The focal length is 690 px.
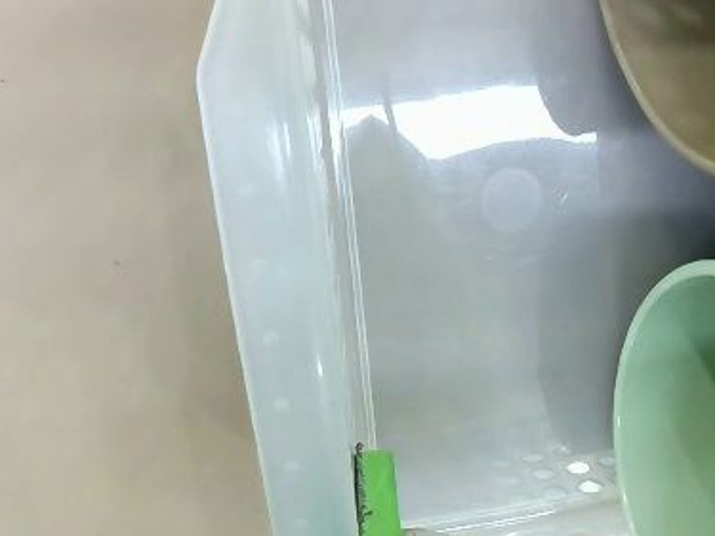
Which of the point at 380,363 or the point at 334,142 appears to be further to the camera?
the point at 380,363

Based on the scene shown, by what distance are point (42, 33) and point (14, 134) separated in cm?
2.5

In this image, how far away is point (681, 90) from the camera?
0.14m

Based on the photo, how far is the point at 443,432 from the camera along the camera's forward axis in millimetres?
184

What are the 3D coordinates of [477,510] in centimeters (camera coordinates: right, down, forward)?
(3.6, 7.1, 19.3)

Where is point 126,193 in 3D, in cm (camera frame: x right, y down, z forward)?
(-5.5, -1.8, 15.7)

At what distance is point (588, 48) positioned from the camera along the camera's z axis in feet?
0.50

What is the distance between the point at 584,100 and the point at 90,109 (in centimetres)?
11.7

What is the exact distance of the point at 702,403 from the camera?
0.537ft

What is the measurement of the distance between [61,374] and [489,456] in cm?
11.9

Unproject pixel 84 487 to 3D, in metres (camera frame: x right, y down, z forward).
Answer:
(-0.078, 0.063, 0.180)

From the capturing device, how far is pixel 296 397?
0.09m

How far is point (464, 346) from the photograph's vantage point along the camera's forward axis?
0.18 metres

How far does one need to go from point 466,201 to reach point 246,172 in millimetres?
94

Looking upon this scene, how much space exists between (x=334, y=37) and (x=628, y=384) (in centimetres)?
11.0

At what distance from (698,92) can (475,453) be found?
4.41 inches

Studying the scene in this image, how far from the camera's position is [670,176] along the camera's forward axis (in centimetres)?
16.6

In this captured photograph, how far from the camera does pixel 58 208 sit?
15.7 centimetres

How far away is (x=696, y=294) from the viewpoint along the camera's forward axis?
151 mm

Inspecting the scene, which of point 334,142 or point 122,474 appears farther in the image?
point 122,474

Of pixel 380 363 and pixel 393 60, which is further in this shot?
pixel 380 363
